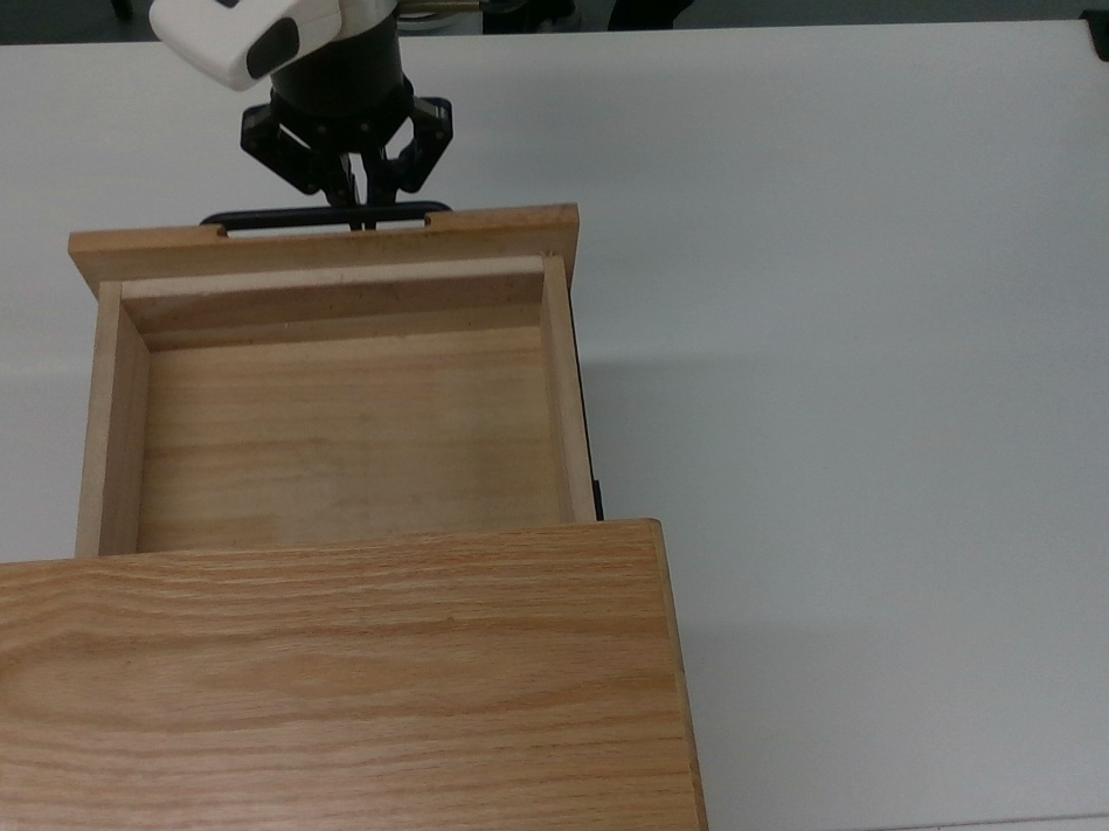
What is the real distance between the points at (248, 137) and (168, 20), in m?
0.121
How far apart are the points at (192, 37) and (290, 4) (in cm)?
5.0
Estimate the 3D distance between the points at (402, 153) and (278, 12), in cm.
17.9
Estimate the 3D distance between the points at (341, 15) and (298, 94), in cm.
6.5
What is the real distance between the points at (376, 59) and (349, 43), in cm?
1.9
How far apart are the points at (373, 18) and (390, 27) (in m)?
0.030
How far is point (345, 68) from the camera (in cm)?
55.0
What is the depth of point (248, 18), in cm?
49.3
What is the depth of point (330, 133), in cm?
61.2
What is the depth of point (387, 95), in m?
0.583
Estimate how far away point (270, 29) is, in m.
0.494
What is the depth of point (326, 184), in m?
0.667
